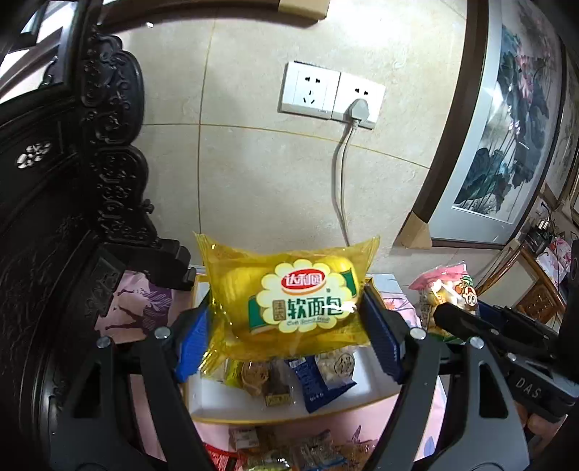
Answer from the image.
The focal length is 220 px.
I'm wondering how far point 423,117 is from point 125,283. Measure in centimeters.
72.5 cm.

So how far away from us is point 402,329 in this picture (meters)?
0.077 m.

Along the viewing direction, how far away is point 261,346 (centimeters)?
9.0 cm.

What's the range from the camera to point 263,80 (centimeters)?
29.3 cm.

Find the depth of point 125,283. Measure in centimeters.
38.9 cm.

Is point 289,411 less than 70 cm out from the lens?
Yes.

